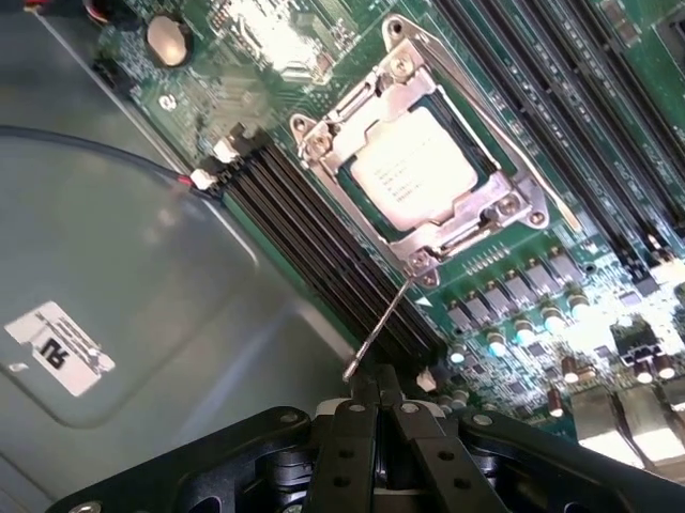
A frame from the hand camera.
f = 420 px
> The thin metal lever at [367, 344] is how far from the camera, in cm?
22.8 cm
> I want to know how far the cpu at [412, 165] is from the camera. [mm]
175 mm
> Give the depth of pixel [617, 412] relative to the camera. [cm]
19.1 cm
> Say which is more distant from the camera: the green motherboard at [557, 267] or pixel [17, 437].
the green motherboard at [557, 267]
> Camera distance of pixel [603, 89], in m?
0.146 m
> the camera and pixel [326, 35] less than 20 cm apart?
yes
